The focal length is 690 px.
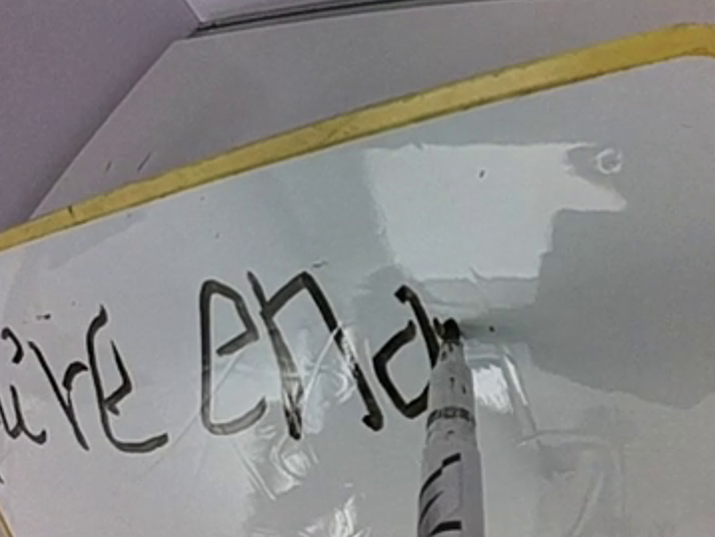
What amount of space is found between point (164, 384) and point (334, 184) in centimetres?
8.0

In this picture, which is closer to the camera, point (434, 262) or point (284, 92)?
point (434, 262)

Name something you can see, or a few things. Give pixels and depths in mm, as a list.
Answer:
- white marker [448, 494]: 99 mm

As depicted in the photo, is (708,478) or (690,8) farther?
(690,8)

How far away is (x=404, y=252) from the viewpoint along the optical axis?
141 millimetres

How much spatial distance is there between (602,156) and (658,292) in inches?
1.10

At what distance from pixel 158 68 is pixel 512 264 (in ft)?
2.335

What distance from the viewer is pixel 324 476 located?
0.167 metres

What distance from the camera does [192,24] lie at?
831 mm

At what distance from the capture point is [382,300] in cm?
14.6

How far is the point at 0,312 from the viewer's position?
0.692ft

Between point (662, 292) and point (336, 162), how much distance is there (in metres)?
0.070

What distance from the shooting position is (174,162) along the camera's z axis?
0.580 meters

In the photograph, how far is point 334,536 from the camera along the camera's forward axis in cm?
17.2

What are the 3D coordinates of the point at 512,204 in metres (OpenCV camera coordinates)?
(0.029, -0.012, 0.128)

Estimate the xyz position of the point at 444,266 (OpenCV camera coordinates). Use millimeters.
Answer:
(17, 0, 138)

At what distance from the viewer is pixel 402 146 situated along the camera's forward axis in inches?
5.30

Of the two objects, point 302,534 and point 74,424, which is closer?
point 302,534
